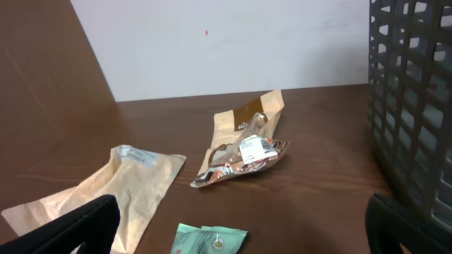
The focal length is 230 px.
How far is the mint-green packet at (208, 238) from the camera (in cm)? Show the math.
Actual size ~ 7.5 cm
Edge pixels: (175, 238), (244, 238)
Size in the image = 244 - 175 = 69 px
Depth = focal length * actual size / size in the image = 230 * 7.5 / 69 = 25.0 cm
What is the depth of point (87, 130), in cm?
59.6
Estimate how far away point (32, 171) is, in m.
0.475
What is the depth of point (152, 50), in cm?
62.9
